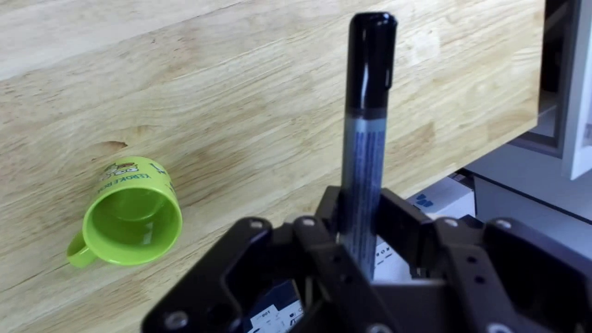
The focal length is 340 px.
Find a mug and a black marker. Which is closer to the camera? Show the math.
Mug: pixel (132, 221), depth ≈ 40.3 cm
Black marker: pixel (373, 26), depth ≈ 13.8 cm
Depths: 13.8 < 40.3
Closer to the camera: black marker
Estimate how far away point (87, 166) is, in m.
0.375
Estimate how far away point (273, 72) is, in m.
0.426
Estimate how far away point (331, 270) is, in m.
0.092
